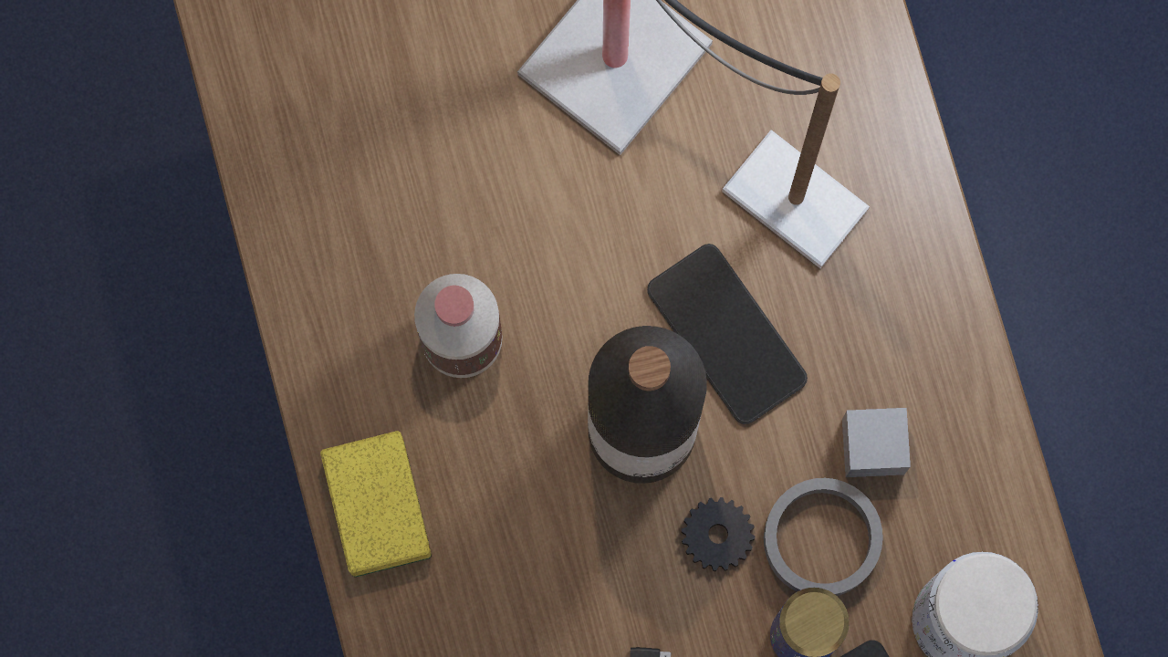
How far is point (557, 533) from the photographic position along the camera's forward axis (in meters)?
2.515

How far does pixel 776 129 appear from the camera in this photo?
257.4 centimetres

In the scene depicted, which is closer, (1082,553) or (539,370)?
(539,370)

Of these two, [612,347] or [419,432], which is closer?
[612,347]

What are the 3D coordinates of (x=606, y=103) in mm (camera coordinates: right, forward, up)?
(18, 2562, 185)

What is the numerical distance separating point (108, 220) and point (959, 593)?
4.460 feet

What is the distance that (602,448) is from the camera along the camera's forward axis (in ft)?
7.950

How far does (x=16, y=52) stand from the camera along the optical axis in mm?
3436

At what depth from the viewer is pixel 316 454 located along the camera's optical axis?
2.526 meters

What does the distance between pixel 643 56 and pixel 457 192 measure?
0.191 m

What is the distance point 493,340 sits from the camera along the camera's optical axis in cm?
245.5

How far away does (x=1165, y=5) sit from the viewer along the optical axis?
11.300ft

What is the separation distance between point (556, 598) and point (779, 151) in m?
0.409

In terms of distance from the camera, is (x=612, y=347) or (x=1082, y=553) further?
(x=1082, y=553)

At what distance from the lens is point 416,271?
255.3 centimetres

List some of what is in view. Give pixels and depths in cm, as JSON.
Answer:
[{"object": "bottle", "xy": [458, 325], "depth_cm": 240.3}, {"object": "jar", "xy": [975, 609], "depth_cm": 235.2}]

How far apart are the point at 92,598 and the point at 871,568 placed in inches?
44.77

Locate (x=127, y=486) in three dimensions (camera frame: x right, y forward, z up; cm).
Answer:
(-49.2, 335.1, -17.0)
